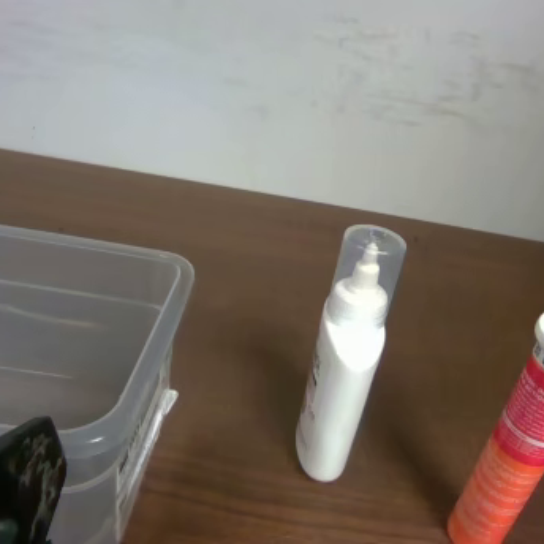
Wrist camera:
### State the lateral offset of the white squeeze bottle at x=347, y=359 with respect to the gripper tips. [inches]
Centering the tool tip on the white squeeze bottle at x=347, y=359 calls for a sideways translation of 0.7 in right.

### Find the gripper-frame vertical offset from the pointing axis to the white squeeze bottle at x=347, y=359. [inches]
The up/down move of the end effector in its own frame that lines it up with the white squeeze bottle at x=347, y=359 is 2.8 in down.

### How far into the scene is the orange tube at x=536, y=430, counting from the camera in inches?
Looking through the camera, the orange tube at x=536, y=430 is about 8.4 in away.

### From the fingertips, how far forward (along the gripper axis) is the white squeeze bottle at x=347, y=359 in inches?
The fingertips would draw level with the white squeeze bottle at x=347, y=359 after a forward move of 4.9 in.

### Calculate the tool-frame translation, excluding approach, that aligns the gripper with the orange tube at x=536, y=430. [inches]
In the gripper's frame, pointing the fingers straight at the orange tube at x=536, y=430 calls for a shift of 3.8 in right and 3.3 in down.

